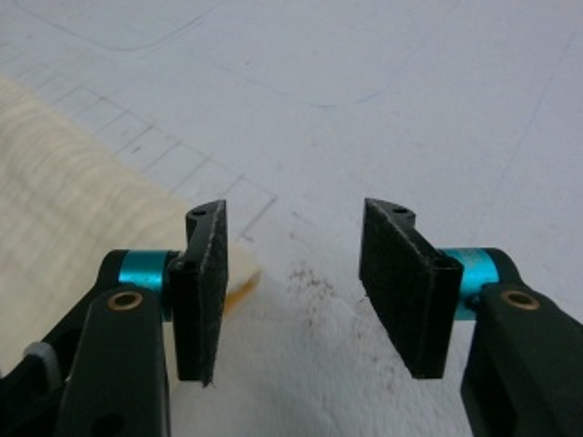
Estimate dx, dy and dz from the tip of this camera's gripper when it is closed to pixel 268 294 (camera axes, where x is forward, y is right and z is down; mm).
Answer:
(35, -7, 20)

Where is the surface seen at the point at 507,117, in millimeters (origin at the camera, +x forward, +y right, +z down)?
(213, 110, -52)

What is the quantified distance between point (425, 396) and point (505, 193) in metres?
0.099

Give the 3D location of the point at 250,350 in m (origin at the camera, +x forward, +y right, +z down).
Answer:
(0.135, -0.014, 0.045)

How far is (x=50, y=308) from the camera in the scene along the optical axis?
12.8 cm

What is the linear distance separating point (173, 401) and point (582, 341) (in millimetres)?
109

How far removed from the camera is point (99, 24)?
253 millimetres

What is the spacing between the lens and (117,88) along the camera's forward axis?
0.214 metres

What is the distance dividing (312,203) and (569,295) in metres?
0.101

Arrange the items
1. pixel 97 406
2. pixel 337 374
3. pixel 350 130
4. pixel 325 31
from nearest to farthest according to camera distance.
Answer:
1. pixel 97 406
2. pixel 337 374
3. pixel 350 130
4. pixel 325 31

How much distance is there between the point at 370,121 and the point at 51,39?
0.209m

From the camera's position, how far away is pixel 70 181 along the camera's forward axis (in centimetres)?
15.9

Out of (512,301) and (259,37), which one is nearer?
(512,301)

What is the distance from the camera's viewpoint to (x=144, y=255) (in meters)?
0.081

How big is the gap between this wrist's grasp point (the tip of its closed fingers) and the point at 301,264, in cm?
4.4

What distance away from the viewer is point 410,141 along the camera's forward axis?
199mm

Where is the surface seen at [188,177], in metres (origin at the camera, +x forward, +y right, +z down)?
(0.179, -0.048, -0.019)

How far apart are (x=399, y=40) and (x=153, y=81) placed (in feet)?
0.499

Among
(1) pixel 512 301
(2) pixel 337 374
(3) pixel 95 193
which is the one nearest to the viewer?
(1) pixel 512 301

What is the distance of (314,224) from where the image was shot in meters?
0.167

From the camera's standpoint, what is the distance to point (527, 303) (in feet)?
0.235

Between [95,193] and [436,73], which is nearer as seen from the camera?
[95,193]

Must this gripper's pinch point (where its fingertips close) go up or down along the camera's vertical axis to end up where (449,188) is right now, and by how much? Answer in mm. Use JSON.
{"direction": "up", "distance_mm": 22}

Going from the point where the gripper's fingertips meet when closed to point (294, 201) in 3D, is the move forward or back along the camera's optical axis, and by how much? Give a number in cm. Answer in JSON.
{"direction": "forward", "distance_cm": 6.1}

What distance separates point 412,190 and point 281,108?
8.0 cm

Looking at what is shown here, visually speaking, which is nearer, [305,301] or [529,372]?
[529,372]

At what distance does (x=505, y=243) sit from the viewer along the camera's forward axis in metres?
0.167
